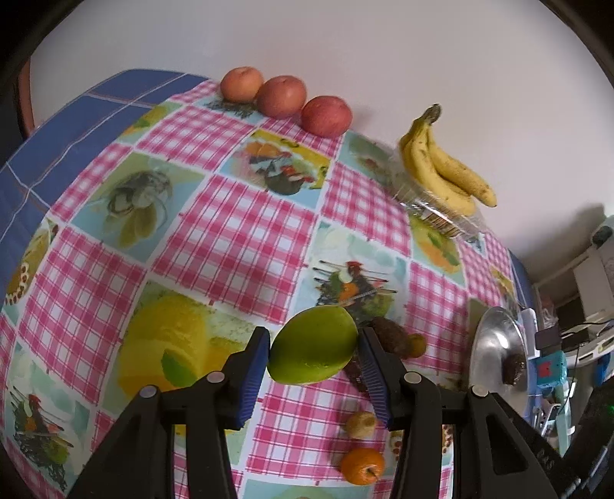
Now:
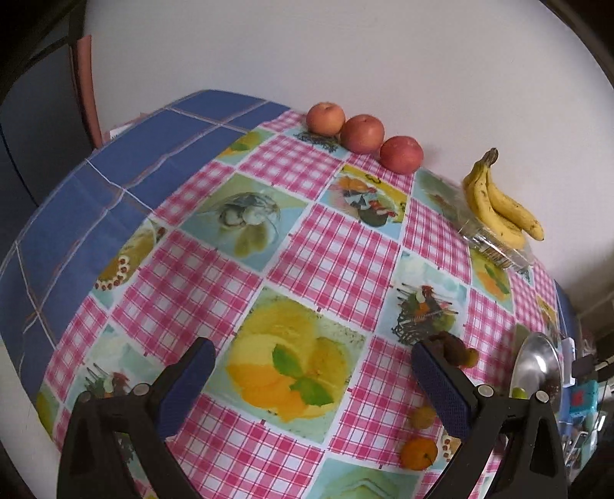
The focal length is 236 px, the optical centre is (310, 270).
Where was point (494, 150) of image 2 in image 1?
[436, 106]
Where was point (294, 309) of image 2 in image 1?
[182, 304]
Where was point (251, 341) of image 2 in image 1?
[138, 348]
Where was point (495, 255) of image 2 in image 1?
[439, 222]
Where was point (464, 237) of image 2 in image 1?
[402, 203]
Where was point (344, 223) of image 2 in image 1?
[247, 194]
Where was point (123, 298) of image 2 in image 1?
[25, 311]
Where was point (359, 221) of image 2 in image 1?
[266, 190]
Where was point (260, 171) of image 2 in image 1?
[157, 147]
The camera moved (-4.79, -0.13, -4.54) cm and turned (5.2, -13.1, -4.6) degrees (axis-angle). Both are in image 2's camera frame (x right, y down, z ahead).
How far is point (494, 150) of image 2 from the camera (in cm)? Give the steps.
In image 1: (436, 106)
Lens distortion: too large to triangulate
Estimated depth ~ 25.0 cm
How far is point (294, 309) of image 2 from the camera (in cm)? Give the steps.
In image 1: (182, 304)
Lens distortion: too large to triangulate
Estimated depth ~ 22.5 cm
